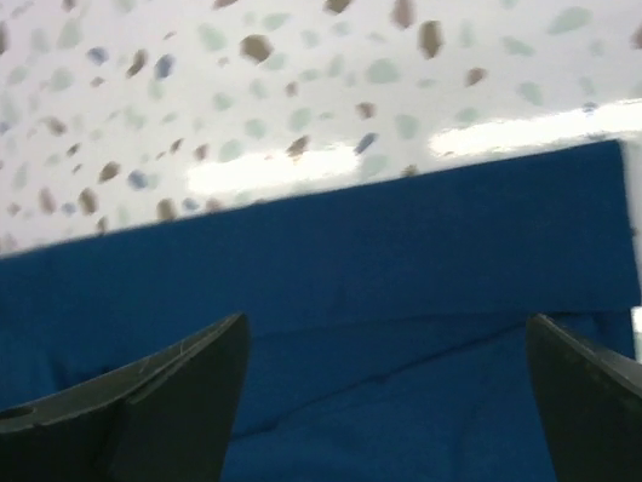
### Report the distance the blue cloth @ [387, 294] lies ahead of the fingertips along the gripper's heading.
3.8 inches

